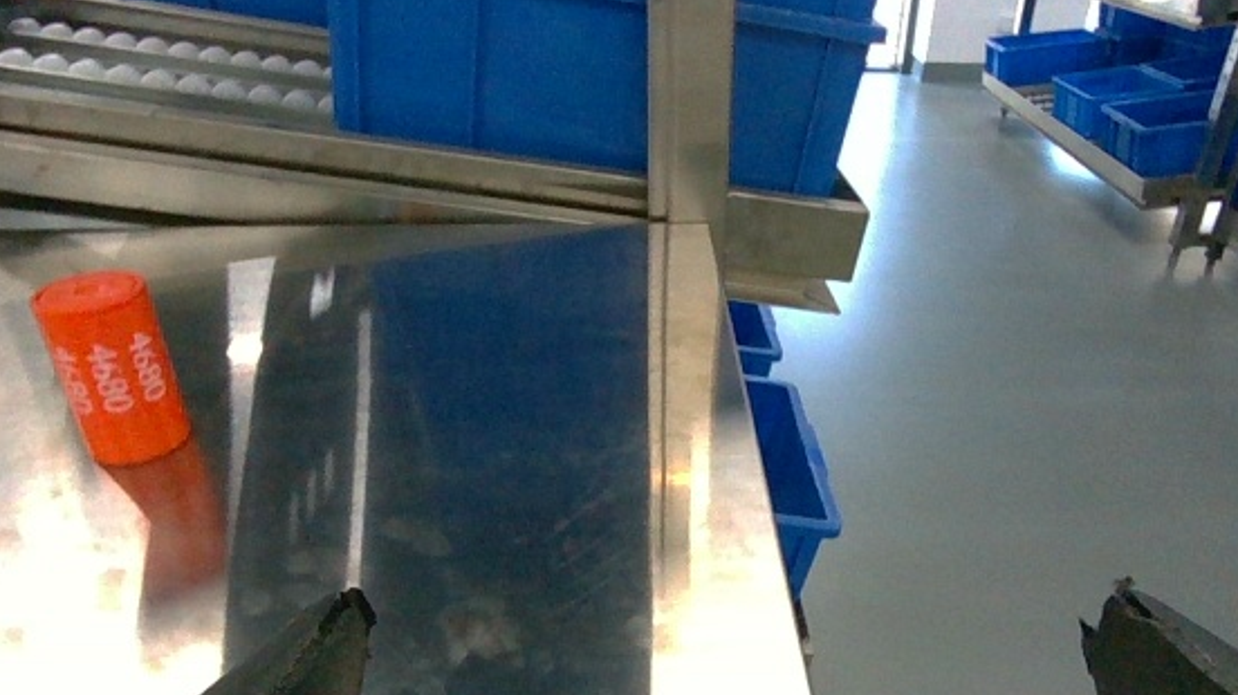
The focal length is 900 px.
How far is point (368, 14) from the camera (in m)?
0.758
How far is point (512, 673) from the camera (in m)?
0.324
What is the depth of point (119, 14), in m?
1.120
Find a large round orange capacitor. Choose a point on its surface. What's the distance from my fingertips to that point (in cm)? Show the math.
Where the fingertips would meet: at (722, 616), depth ≈ 10.1 cm
Large round orange capacitor: at (97, 317), depth ≈ 40.0 cm
Ahead = object depth - fingertip depth = 40.0 - 10.1 = 29.9 cm
Right of the fingertips ≈ -25.4 cm
Down from the fingertips ≈ -6.6 cm
Distance = √(ahead² + right² + down²) = √(29.9² + (-25.4)² + (-6.6)²) = 39.8 cm
